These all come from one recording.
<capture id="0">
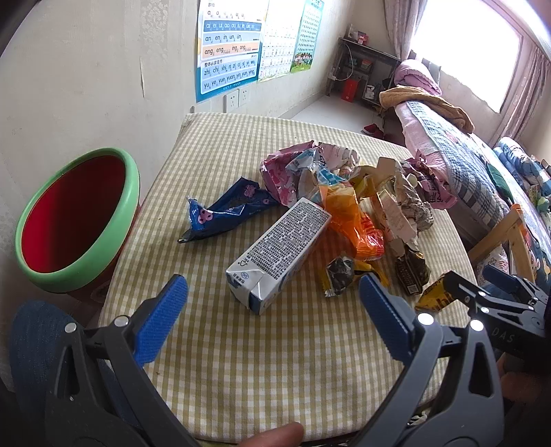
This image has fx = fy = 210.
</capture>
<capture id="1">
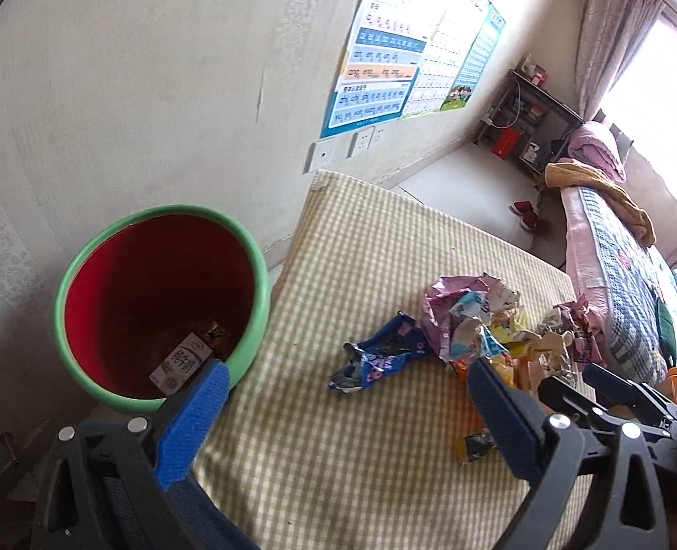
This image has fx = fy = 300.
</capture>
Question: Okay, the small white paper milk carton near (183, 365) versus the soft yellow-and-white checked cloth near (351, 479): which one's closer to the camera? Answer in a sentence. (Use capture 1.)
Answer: Depth-wise, of the small white paper milk carton near (183, 365) and the soft yellow-and-white checked cloth near (351, 479), the nearer is the soft yellow-and-white checked cloth.

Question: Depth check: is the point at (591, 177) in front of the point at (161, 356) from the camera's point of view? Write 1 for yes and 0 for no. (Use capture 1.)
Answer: 0

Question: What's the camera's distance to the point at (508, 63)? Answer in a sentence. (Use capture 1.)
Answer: The distance between the lens and the point at (508, 63) is 141.1 centimetres.

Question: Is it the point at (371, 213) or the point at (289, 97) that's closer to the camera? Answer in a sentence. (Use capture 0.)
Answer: When the point at (371, 213) and the point at (289, 97) are compared by distance to the camera, the closer is the point at (371, 213).

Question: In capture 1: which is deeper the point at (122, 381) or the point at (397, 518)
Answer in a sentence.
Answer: Between the point at (122, 381) and the point at (397, 518), the one lying at greater depth is the point at (122, 381).

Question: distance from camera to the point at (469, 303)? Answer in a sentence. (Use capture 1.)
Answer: The point at (469, 303) lies at roughly 31.6 centimetres from the camera.

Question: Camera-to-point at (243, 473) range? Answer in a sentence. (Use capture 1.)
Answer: From the look of it, the point at (243, 473) is 19.5 centimetres from the camera.

